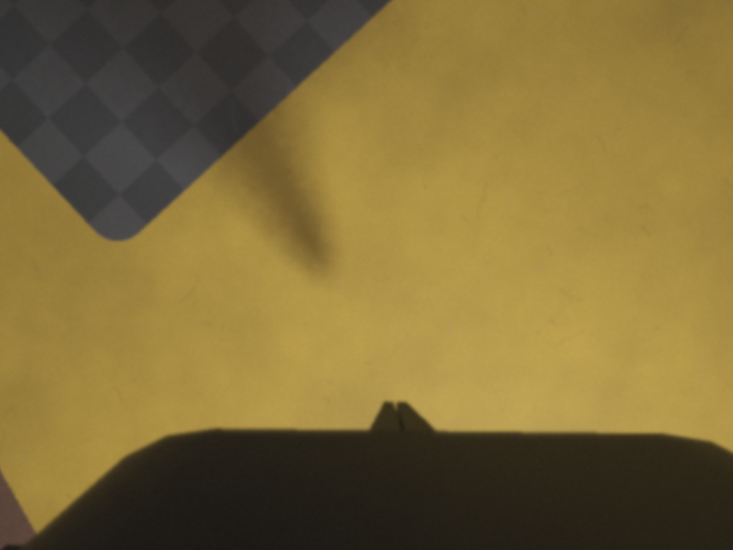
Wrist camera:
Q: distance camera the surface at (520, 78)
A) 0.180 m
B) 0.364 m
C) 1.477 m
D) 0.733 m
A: A) 0.180 m
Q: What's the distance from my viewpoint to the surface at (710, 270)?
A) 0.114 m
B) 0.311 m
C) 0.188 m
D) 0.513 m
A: C) 0.188 m
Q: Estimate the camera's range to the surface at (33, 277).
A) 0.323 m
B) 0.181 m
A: B) 0.181 m
